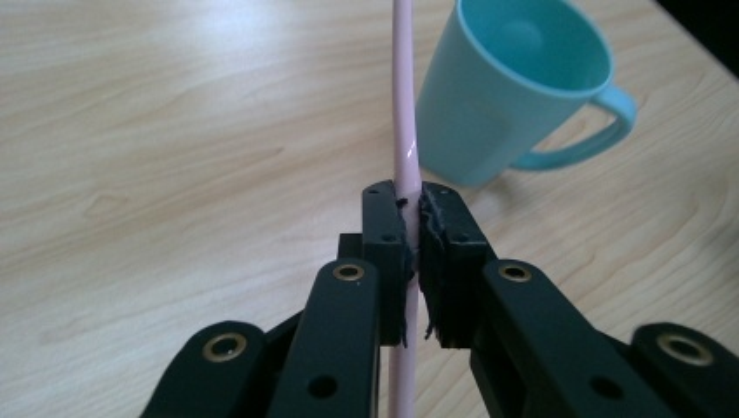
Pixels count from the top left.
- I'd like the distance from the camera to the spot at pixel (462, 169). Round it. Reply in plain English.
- Around 0.25 m.
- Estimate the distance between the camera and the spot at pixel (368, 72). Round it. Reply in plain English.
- Depth: 0.29 m.
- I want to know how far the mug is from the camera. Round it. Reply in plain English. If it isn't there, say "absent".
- Roughly 0.18 m.
